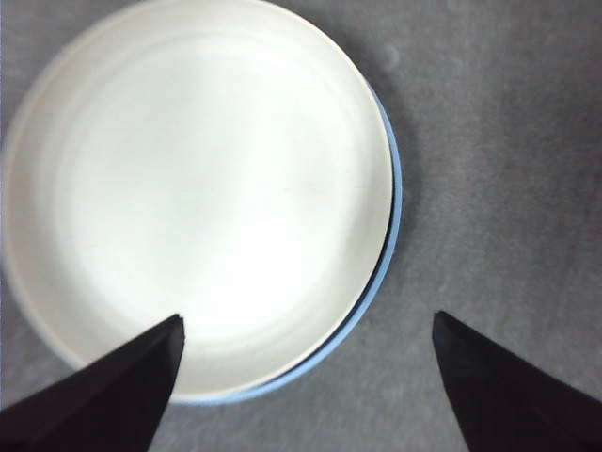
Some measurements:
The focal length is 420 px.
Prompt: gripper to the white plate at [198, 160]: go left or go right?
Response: left

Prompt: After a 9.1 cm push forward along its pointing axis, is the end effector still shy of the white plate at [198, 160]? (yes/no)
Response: yes

